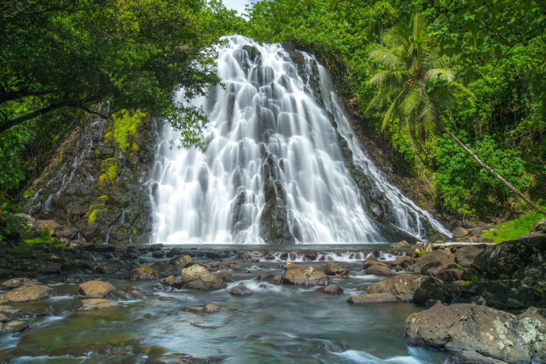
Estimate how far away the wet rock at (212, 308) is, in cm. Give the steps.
Endpoints: (203, 308), (219, 308)
Real size ≈ 35.4 cm
Apparent size = 219 - 203 = 16 px
Focal length ≈ 380 px
Depth = focal length * real size / apparent size = 380 * 35.4 / 16 = 840.8 cm
